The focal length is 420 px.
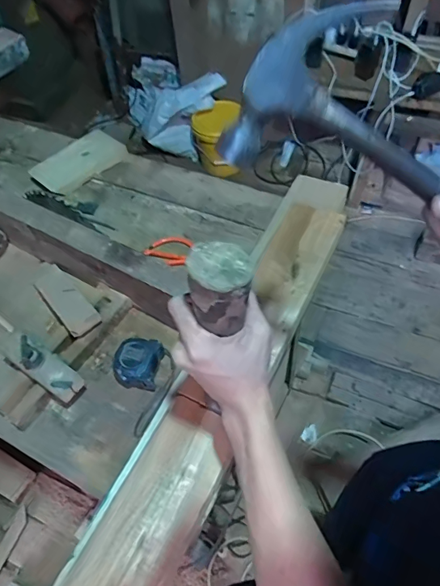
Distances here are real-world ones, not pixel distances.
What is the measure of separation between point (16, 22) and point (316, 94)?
2.496m

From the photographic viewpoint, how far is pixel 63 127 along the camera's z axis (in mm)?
2528

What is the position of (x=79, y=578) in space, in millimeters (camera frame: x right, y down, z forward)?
(-136, 276, 409)

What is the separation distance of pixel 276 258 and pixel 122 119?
82.18 inches

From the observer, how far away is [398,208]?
1855mm

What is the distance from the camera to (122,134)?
2.428m

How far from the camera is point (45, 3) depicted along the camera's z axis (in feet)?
7.070

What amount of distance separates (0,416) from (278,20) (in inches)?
77.76

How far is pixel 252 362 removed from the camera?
36.3 centimetres

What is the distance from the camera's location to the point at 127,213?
0.870 meters

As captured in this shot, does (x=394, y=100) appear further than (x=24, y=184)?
Yes

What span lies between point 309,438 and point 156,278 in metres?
0.991

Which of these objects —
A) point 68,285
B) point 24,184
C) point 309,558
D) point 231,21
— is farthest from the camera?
point 231,21

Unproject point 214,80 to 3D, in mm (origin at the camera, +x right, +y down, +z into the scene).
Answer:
(-24, -954, 1910)

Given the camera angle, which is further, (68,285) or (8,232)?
(8,232)

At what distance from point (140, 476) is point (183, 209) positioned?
54.0cm

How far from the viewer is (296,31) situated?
251mm

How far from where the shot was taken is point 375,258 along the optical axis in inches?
69.88

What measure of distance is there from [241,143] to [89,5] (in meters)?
2.477

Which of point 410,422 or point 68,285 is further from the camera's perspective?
point 410,422

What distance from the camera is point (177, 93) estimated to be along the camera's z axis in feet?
6.250

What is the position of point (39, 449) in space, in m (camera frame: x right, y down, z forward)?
(-0.248, 0.215, 0.585)

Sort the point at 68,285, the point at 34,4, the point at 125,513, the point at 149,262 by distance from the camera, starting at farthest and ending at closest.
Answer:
the point at 34,4 → the point at 68,285 → the point at 149,262 → the point at 125,513
